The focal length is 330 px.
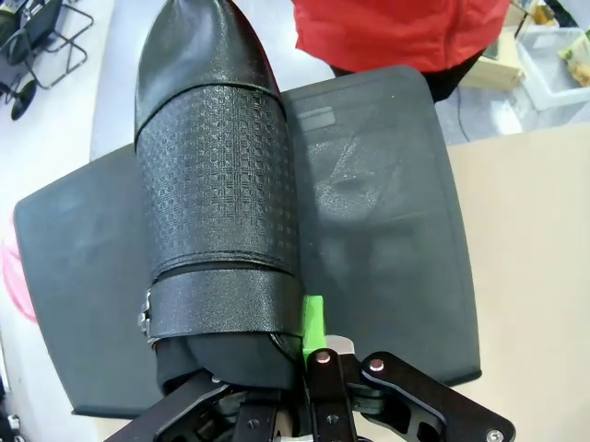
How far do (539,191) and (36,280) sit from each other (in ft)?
1.818

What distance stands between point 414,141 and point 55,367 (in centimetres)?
43.0

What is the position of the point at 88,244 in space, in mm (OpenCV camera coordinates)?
(-192, 17, 267)

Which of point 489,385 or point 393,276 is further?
point 489,385

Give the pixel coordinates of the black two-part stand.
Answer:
(387, 231)

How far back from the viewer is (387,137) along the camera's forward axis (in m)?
0.227

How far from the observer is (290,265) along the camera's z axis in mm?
120

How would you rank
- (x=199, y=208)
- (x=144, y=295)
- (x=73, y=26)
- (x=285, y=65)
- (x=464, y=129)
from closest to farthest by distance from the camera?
(x=199, y=208) → (x=144, y=295) → (x=464, y=129) → (x=285, y=65) → (x=73, y=26)

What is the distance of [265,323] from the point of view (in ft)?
0.338

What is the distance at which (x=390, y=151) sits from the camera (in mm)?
227

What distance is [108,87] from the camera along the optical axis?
65.40 inches

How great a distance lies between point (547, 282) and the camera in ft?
0.911

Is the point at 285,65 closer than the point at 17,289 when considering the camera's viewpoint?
No

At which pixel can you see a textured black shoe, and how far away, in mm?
(217,203), 112 mm

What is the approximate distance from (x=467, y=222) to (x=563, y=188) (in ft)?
0.441

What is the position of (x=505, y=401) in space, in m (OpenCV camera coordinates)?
(0.216, 0.182, 0.264)

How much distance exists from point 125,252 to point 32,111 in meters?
2.589

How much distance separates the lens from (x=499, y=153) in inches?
12.30

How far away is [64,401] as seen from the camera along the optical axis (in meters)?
1.384
